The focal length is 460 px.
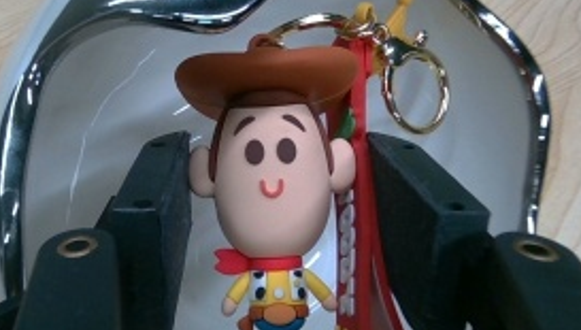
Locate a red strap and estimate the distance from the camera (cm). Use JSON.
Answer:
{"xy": [356, 239], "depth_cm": 10.0}

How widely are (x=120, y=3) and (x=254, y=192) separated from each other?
0.04m

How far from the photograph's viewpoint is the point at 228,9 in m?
0.07

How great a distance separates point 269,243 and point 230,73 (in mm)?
33

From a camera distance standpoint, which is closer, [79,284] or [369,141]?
[79,284]

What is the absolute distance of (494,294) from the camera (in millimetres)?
70

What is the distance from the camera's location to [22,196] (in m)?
0.07

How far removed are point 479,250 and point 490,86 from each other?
68 millimetres

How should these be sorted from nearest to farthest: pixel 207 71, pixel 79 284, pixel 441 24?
pixel 79 284 < pixel 207 71 < pixel 441 24

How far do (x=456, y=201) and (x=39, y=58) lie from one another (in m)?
0.07

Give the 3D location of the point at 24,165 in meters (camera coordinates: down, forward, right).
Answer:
(0.000, 0.066, -0.040)

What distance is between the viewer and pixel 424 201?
0.259 ft

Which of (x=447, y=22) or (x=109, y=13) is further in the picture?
(x=447, y=22)

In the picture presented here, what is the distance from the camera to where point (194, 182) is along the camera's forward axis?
0.325ft

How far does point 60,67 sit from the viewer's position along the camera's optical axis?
0.07 m

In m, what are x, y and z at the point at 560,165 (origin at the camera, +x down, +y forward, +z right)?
(0.000, 0.227, 0.122)

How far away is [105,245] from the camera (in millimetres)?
66

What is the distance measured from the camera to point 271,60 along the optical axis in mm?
85

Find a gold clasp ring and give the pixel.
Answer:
(418, 90)
